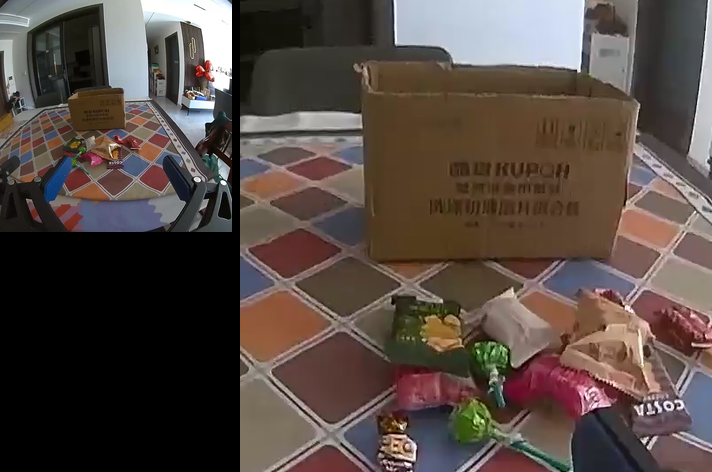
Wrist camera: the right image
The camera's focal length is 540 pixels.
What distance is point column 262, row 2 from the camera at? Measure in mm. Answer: 1649 millimetres
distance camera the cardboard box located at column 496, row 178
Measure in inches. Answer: 17.4 inches
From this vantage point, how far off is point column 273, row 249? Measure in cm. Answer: 47.2 centimetres
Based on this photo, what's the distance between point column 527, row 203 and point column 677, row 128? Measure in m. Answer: 3.090 metres
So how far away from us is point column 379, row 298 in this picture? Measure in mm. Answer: 421 millimetres
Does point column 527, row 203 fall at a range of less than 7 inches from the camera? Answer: no
